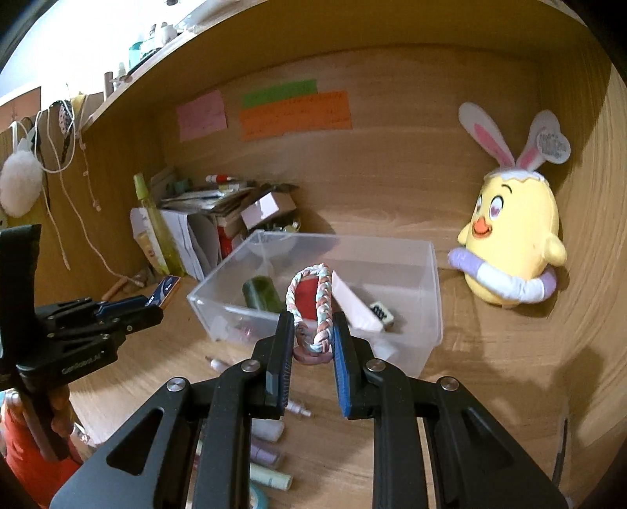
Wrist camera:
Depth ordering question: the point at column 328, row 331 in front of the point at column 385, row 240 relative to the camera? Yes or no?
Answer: Yes.
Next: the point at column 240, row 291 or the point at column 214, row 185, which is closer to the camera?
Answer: The point at column 240, row 291.
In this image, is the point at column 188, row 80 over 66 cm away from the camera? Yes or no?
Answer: No.
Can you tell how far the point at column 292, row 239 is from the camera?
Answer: 35.0 cm.
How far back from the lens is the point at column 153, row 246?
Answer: 38.6 cm.
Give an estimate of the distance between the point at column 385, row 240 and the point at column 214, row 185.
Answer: 34.6 cm.
